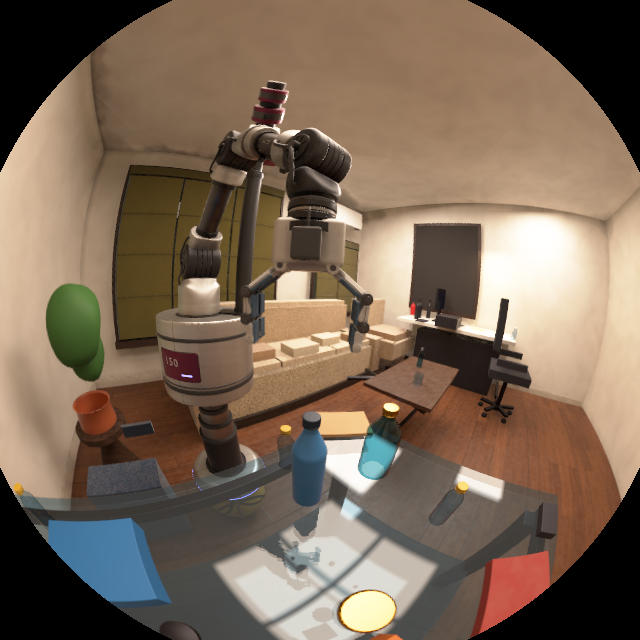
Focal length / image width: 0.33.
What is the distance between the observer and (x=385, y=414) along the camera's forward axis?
0.43 meters

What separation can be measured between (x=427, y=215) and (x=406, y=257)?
869mm

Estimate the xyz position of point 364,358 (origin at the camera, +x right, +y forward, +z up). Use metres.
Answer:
(0.567, 2.634, -0.490)

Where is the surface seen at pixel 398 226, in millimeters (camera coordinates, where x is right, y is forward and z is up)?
(1451, 3483, 1729)

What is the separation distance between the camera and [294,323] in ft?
8.19

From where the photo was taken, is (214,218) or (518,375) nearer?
(214,218)

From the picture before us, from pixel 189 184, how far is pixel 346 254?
2741 mm

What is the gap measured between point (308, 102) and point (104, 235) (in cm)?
240.1

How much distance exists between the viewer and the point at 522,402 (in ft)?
5.76

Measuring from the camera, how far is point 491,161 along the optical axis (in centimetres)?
127.6

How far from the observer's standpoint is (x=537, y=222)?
1.67 metres

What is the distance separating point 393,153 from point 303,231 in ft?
8.21

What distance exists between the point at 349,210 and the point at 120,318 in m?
3.61

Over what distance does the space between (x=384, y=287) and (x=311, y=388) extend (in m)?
2.57

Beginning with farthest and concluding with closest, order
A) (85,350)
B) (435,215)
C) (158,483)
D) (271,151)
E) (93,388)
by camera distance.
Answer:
(435,215), (93,388), (85,350), (158,483), (271,151)

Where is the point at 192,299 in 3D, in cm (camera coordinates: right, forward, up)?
(-36.8, 53.5, 5.9)

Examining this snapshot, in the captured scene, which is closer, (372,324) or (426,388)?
(426,388)

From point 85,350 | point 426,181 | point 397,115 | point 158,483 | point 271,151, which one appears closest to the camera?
point 271,151

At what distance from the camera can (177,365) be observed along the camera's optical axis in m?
0.49

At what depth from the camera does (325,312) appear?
281.6 cm

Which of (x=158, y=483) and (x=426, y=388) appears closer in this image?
(x=158, y=483)

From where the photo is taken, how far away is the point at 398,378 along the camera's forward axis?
4.905ft

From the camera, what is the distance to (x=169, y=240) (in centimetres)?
174.6
